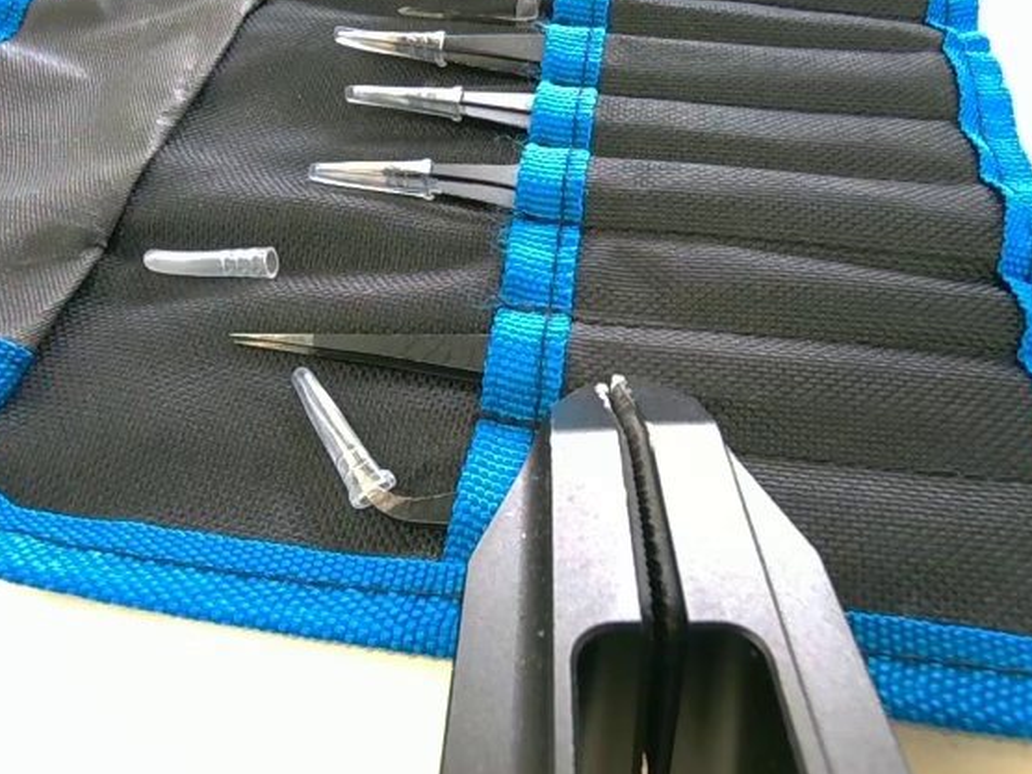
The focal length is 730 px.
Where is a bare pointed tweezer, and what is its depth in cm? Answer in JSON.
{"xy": [457, 103], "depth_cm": 14.8}
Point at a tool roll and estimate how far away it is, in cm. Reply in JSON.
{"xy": [784, 218], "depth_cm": 13.1}
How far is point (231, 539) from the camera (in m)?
0.10
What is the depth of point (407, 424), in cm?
11.3
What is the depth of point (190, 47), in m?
0.16
